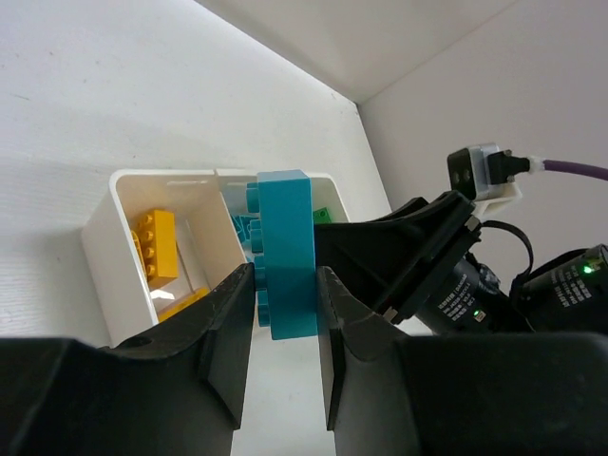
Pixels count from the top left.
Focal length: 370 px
Is the spot at (488, 253) set back farther from the camera than the cyan brick at (285, 228)? Answer: Yes.
Is the spot at (446, 87) set back farther from the camera than the spot at (243, 425)? Answer: Yes.
Is the spot at (354, 126) set back farther from the camera than the spot at (476, 267)? Answer: Yes.
Is the spot at (138, 125) set back farther from the camera than the spot at (300, 224)? Answer: Yes.
